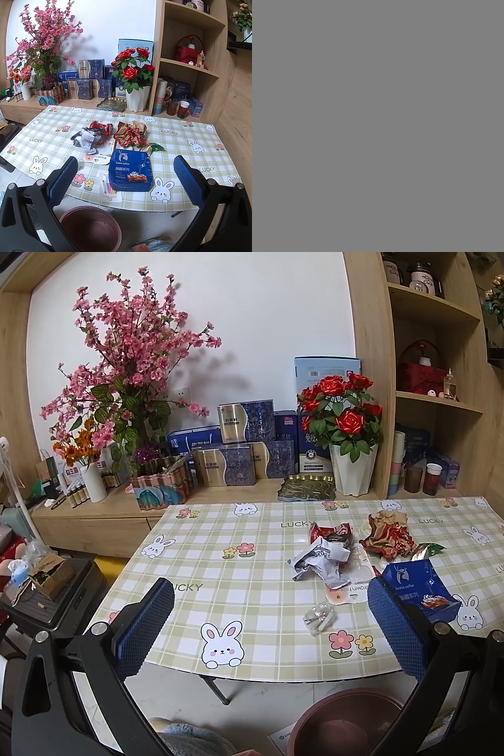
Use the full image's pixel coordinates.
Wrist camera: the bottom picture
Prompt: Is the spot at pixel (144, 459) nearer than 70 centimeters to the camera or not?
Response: no

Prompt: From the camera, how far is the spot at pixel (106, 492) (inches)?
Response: I'd say 43.3 inches.

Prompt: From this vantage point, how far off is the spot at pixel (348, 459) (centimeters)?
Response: Around 71.9 centimeters.

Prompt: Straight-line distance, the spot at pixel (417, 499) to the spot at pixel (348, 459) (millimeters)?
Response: I'd say 292 millimeters.

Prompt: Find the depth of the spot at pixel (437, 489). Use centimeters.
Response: Approximately 77.0 centimeters.

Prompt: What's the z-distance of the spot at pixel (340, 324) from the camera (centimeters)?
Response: Maybe 76.9 centimeters.

